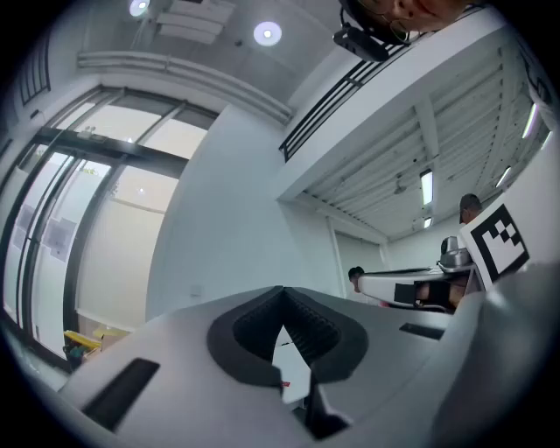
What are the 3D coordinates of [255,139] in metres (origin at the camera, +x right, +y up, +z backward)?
(-0.480, 1.528, -2.177)

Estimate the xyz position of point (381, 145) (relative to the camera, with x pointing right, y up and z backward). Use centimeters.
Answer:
(129.2, 100.1, -133.9)

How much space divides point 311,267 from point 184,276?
1452mm

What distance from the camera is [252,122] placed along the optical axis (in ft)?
7.884

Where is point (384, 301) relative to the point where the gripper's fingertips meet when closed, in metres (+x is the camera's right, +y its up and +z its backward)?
(0.103, -0.033, 0.001)

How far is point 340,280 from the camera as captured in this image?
1923mm

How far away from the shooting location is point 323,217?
241.9 centimetres

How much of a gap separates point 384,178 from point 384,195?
0.585 meters

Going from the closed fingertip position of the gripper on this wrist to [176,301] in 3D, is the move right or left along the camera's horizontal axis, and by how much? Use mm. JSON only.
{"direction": "left", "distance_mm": 793}

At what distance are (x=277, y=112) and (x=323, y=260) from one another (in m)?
3.442

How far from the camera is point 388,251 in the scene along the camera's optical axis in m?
4.433

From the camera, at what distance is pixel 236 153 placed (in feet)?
5.662

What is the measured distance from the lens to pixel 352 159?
5.220 feet

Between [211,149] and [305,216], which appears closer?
[211,149]

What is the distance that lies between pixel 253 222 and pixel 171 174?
4.005 feet

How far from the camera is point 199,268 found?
3.100ft

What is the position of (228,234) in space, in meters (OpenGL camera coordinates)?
(-0.514, -0.115, -1.221)

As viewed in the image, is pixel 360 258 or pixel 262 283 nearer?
pixel 262 283

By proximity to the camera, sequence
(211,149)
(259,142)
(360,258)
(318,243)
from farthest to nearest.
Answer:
(360,258)
(259,142)
(318,243)
(211,149)

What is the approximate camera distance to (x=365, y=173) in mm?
1795

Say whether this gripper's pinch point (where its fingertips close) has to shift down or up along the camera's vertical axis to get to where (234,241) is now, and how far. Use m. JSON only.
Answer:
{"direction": "down", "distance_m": 0.138}

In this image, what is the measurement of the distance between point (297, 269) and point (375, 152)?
1.866m

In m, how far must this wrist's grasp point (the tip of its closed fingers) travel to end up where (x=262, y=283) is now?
1.248

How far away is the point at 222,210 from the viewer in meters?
1.275

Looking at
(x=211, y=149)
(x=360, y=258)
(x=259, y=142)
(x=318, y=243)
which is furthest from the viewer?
(x=360, y=258)

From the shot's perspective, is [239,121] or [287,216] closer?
[287,216]

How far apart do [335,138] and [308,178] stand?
53.8 centimetres
